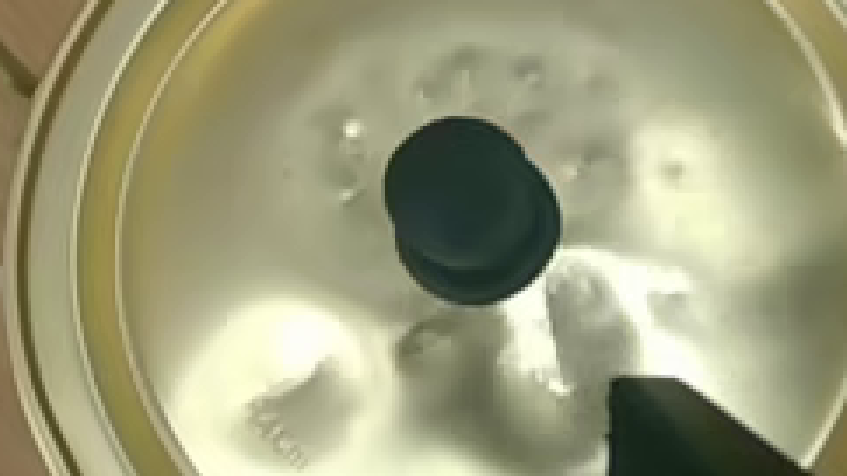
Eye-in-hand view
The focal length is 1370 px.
Query: Horizontal direction for moving the black knob to the lid? (left/right)
Result: Right
Query: Would the black knob be too wide to fit between fingers spread 57 millimetres apart? (yes/no)
Result: No
